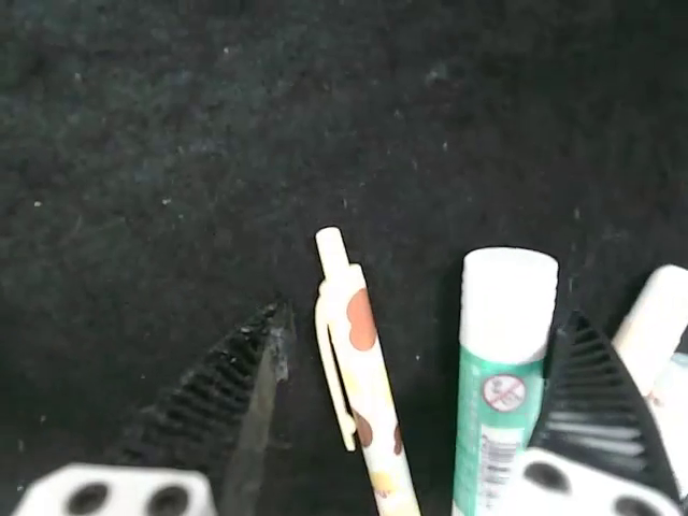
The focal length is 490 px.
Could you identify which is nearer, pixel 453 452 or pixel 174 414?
pixel 174 414

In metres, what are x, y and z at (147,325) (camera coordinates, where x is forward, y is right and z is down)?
(0.121, -0.047, 0.018)

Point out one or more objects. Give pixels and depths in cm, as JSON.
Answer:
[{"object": "brown-spotted pen", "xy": [360, 399], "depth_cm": 12.3}, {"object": "green-and-white glue stick", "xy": [500, 367], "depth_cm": 11.3}]

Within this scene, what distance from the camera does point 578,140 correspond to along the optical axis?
0.370ft

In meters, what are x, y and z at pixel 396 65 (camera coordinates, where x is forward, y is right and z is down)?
(0.106, 0.013, -0.041)

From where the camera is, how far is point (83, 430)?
13.0cm

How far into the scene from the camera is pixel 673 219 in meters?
0.119

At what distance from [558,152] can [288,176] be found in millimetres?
63

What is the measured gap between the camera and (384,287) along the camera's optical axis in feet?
0.398

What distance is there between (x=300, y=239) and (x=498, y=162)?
5.0 centimetres

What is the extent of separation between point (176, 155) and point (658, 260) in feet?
0.391

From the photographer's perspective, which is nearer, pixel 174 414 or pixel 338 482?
pixel 174 414

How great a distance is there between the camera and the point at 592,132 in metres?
0.112

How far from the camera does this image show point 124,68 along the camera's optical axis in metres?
0.103

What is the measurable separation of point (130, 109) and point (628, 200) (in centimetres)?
11.6

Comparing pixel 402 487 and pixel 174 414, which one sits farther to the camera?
pixel 402 487

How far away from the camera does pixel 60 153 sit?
108 mm

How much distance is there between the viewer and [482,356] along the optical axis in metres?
0.114
